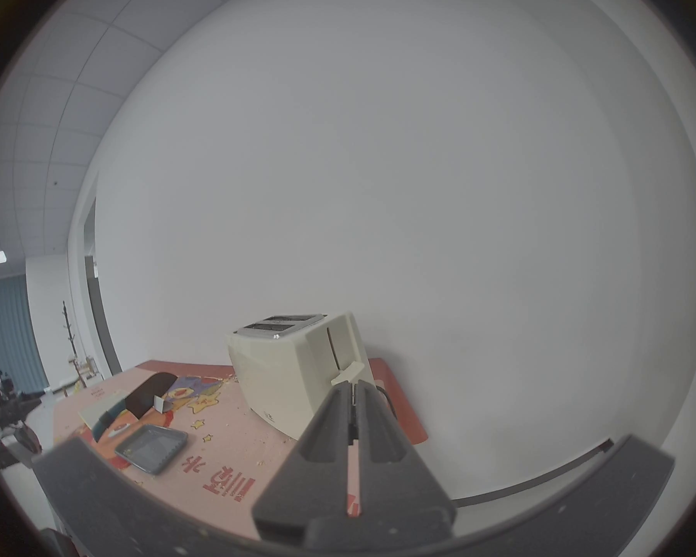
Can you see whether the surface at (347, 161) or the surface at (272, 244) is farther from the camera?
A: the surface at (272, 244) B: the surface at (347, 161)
A
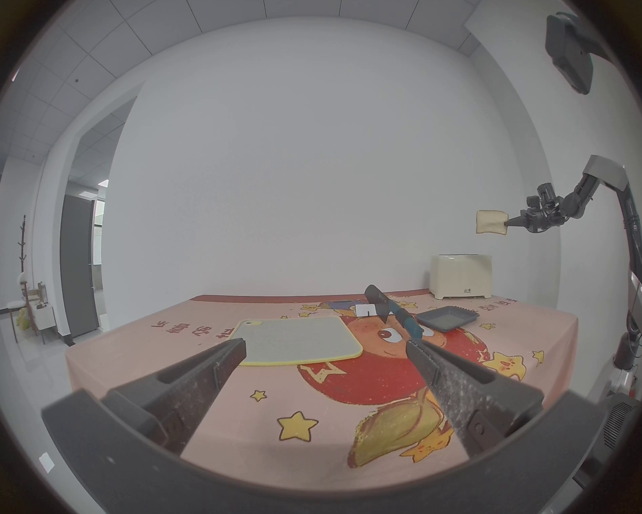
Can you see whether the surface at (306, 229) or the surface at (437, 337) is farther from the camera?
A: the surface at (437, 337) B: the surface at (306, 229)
B
